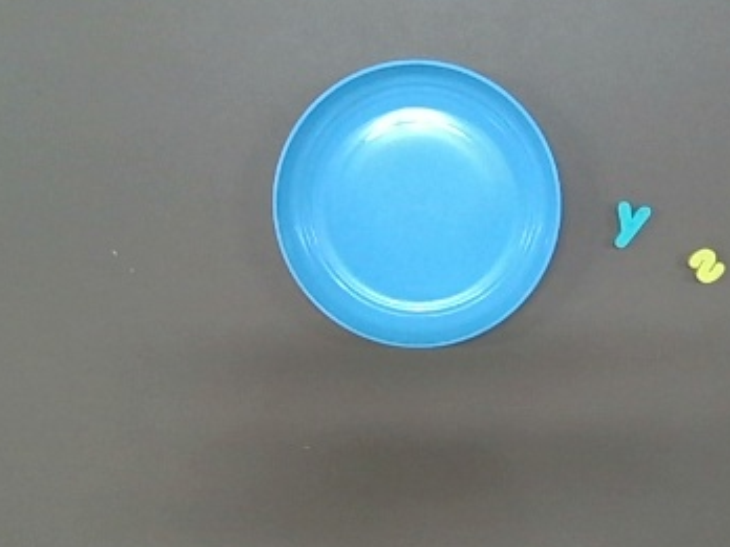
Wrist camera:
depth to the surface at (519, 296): 55.8 cm
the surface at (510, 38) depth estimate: 55.6 cm
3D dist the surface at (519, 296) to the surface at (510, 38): 17.8 cm
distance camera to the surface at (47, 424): 63.8 cm
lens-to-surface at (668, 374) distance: 57.7 cm
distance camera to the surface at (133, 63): 58.9 cm
